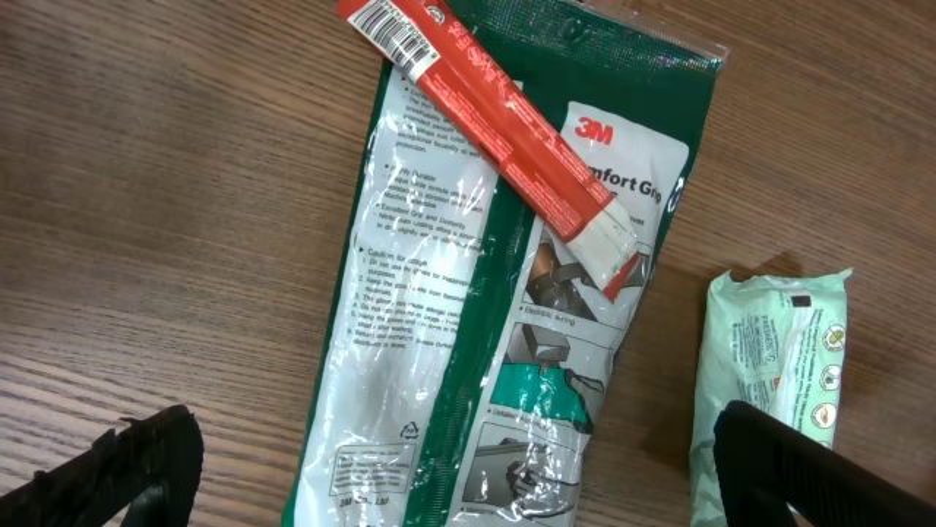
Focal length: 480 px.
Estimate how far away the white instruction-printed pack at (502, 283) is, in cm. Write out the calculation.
True size ≈ 12.4 cm
Edge pixels: (346, 241), (631, 319)
Size in the image = √((631 − 346)² + (319 − 241)²) = 295 px
Distance = focal length × true size ÷ size in the image = 480 × 12.4 ÷ 295 = 20.2 cm
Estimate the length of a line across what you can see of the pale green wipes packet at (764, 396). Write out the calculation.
True size ≈ 6.8 cm
Edge pixels: (697, 391), (837, 403)
Size in the image = √((837 − 697)² + (403 − 391)²) = 141 px
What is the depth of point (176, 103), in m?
0.179
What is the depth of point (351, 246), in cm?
18.3
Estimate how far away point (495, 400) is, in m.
0.206
